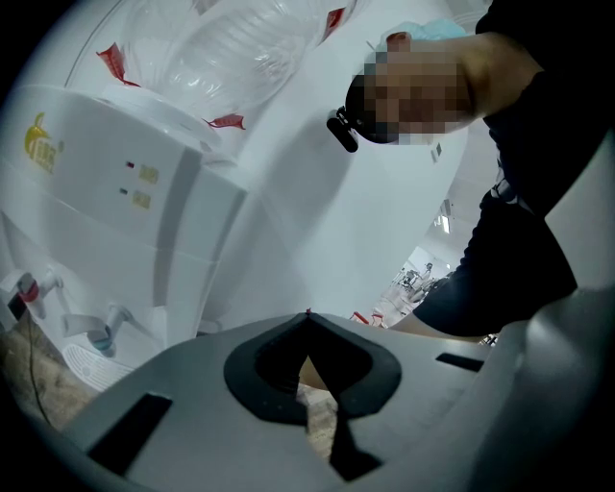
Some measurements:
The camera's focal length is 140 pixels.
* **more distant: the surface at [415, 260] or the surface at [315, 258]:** The surface at [415, 260].
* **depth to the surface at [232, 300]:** 18.1 inches.
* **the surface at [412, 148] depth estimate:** 17.5 inches.
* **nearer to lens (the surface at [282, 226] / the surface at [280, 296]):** The surface at [282, 226].
